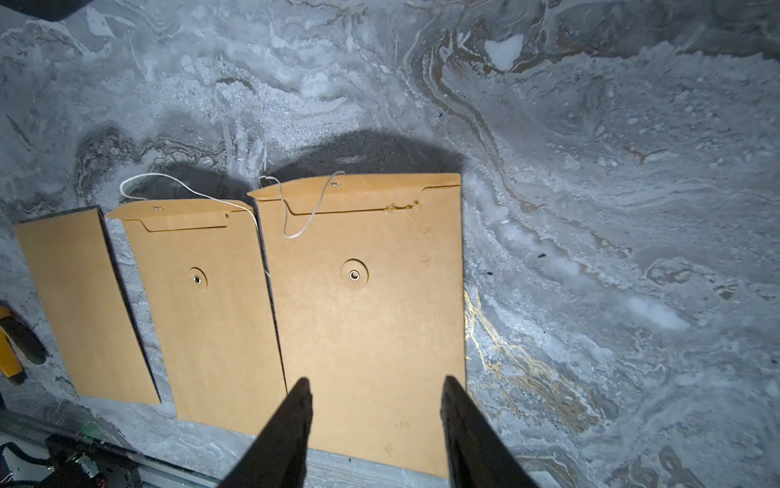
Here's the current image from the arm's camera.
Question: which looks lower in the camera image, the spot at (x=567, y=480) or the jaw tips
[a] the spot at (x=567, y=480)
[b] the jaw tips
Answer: [a] the spot at (x=567, y=480)

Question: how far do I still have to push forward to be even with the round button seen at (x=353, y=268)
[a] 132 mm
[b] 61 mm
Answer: [a] 132 mm

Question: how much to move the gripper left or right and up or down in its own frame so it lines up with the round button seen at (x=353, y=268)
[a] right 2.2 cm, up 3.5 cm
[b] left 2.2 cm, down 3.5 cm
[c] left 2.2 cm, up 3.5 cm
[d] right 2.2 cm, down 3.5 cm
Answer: [b] left 2.2 cm, down 3.5 cm

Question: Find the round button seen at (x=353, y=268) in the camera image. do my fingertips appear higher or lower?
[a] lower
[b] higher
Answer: [a] lower

